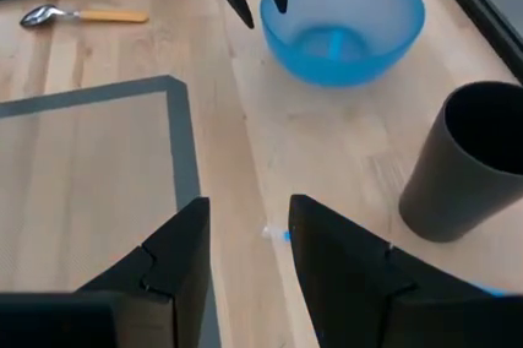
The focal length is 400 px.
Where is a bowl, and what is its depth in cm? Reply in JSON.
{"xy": [348, 28], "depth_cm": 49.7}
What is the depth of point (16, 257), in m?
0.369
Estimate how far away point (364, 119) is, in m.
0.417
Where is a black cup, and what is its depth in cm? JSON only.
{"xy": [500, 146], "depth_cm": 29.4}
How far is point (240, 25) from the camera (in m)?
0.523
